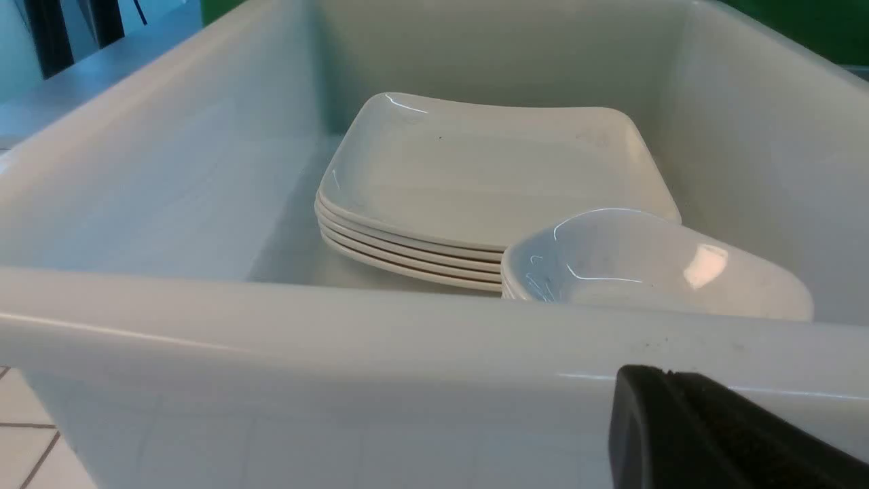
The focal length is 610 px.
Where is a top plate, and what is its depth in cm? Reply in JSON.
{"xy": [453, 174], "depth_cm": 46.1}
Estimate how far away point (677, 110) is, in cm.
55.5
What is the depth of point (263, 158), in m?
0.435
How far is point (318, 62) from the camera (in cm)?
56.8
